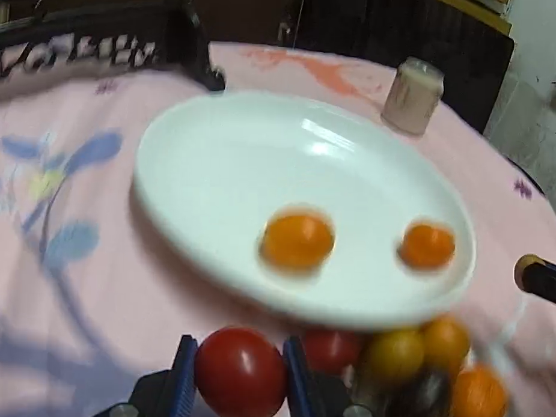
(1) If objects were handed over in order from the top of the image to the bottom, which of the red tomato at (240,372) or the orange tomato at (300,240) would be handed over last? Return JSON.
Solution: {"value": "the red tomato"}
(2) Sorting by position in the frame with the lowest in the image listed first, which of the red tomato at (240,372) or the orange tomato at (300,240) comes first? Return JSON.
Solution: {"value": "the red tomato"}
